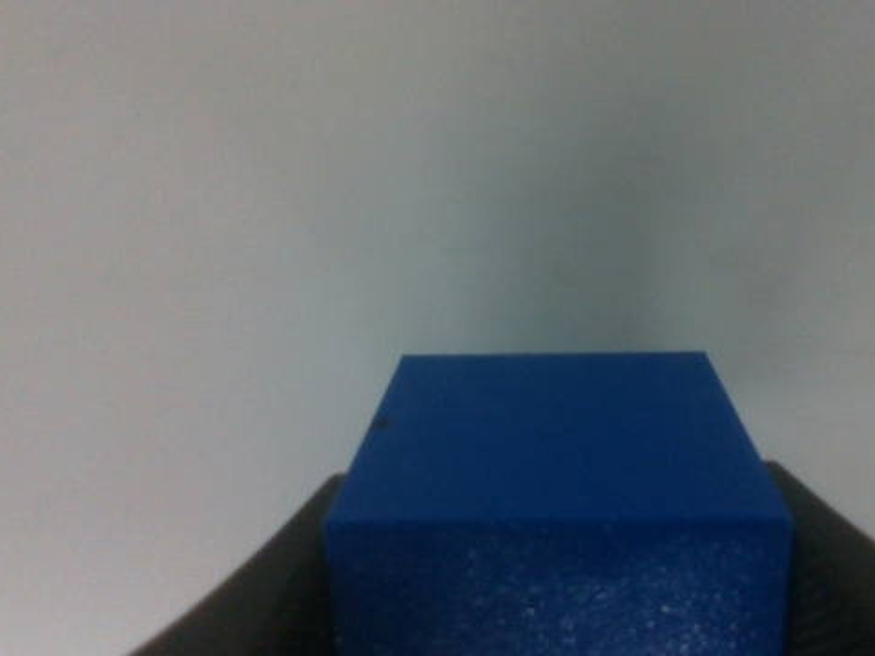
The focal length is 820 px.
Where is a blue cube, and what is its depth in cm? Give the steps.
Location: (560, 522)
Opposite edges: (334, 504), (782, 504)
Apparent span = 782 - 334 = 448 px
True span ≈ 5.3 cm
Depth = focal length * true span / apparent span = 820 * 5.3 / 448 = 9.7 cm
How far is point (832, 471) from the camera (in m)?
0.173
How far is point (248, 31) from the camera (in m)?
0.137
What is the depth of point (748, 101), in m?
0.149
